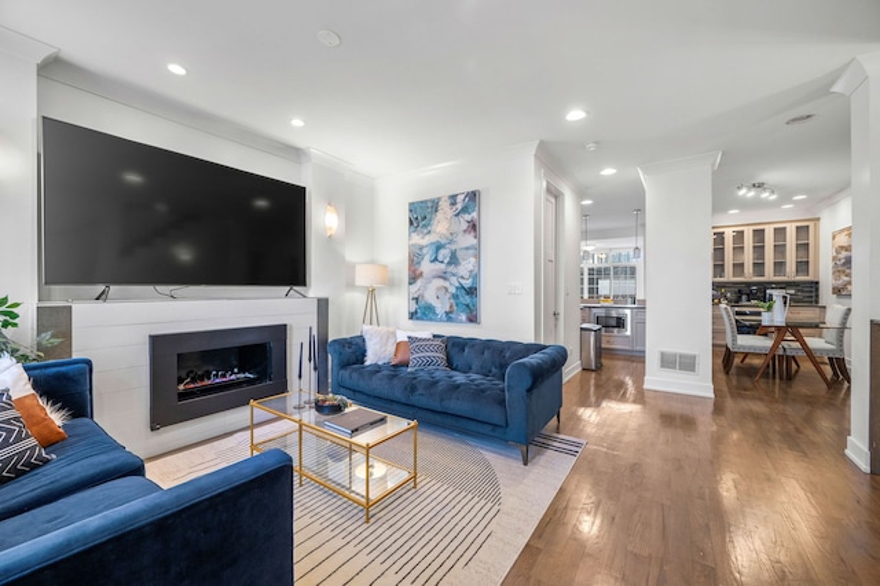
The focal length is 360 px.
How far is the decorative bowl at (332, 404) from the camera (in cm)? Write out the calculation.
Edge pixels: (314, 404), (350, 404)
Actual size ≈ 23.6 cm
Apparent size = 350 - 314 = 36 px
Depth = focal length · actual size / apparent size = 360 · 23.6 / 36 = 236.0 cm
